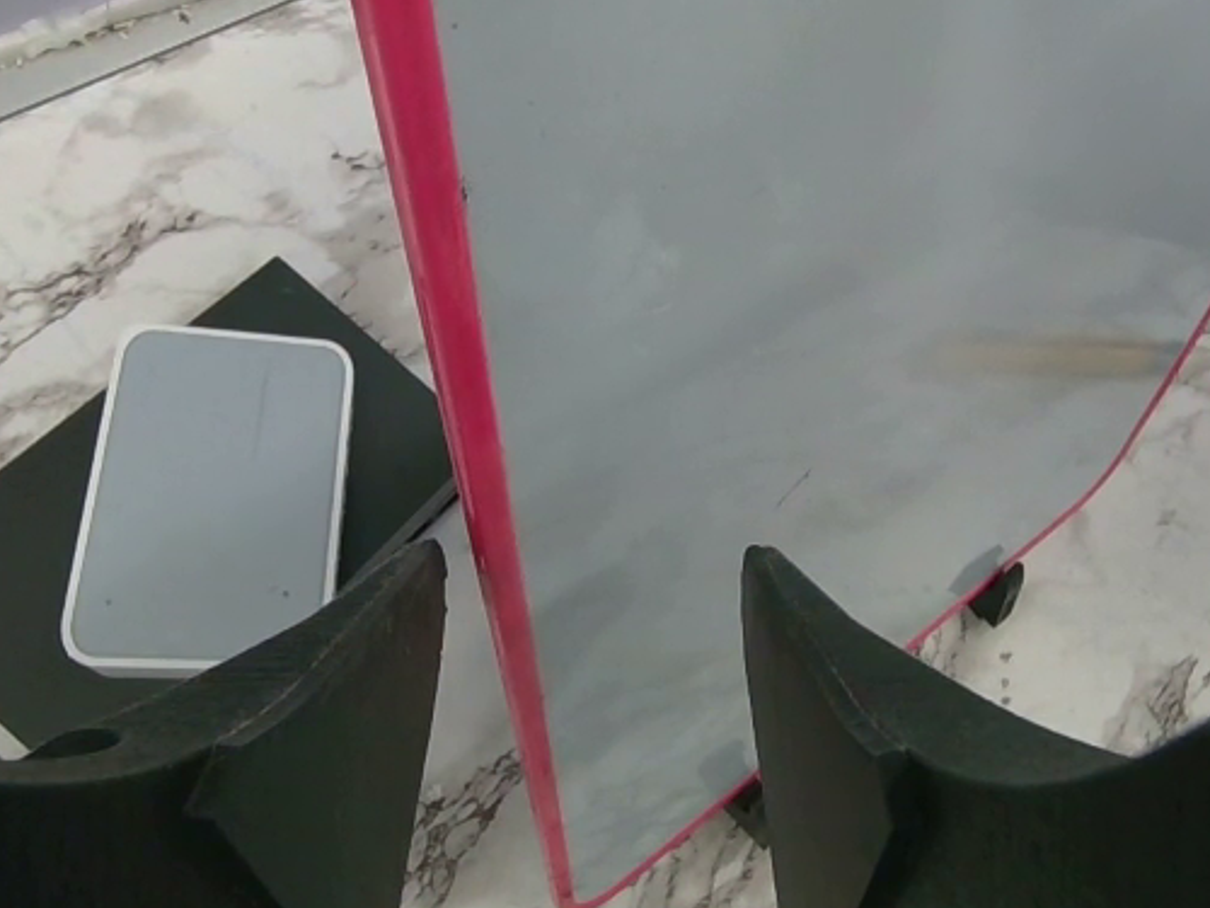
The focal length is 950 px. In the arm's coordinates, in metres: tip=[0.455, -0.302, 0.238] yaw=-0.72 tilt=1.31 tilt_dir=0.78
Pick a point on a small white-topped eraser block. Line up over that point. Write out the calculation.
Small white-topped eraser block: pixel (211, 490)
Going straight down, the gripper lands at: (575, 589)
Offset right in the picture ≈ -0.083 m
Offset up in the picture ≈ 0.057 m
Picture right, in the arm's axes = (cos(yaw), sin(yaw)) = (cos(-0.72), sin(-0.72)) = (0.752, -0.659)
Picture up, in the arm's axes = (-sin(yaw), cos(yaw)) = (0.659, 0.752)
Move = offset right · picture right + offset up · picture up = -0.083 · (0.752, -0.659) + 0.057 · (0.659, 0.752) = (-0.025, 0.098) m
Goal = tip + move = (0.455, -0.302) + (-0.025, 0.098) = (0.430, -0.204) m
Distance to move = √((-0.025)² + 0.098²) = 0.101 m
Lined up already (within 0.02 m)? 0.101 ≥ 0.02, so no
